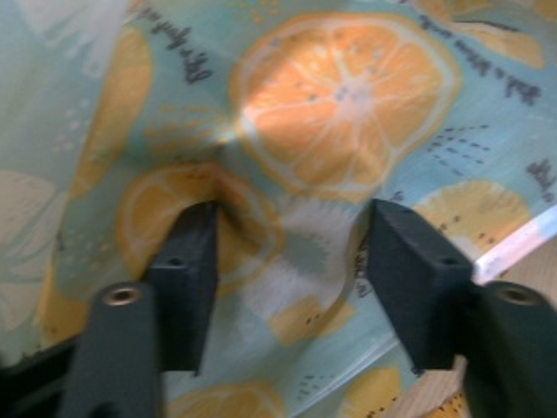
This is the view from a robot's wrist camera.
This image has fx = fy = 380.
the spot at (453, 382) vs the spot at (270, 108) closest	spot at (270, 108)
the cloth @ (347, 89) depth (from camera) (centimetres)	10.5
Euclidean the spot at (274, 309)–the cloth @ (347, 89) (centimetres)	6.7
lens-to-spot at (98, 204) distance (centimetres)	9.5
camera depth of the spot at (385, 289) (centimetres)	9.0
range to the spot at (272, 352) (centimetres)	11.8
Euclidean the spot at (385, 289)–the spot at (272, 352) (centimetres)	4.6
